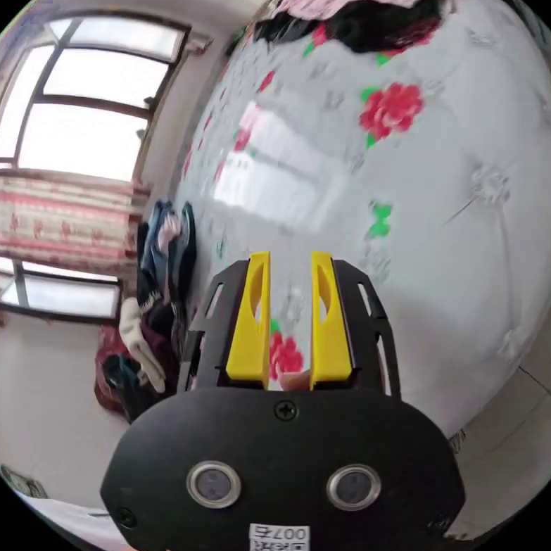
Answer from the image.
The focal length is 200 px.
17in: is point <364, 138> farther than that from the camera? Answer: no
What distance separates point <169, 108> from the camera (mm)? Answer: 1183
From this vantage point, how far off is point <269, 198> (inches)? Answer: 13.4
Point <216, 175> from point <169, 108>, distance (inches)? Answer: 55.9
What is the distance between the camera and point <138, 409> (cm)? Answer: 64.2
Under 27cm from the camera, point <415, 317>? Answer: yes
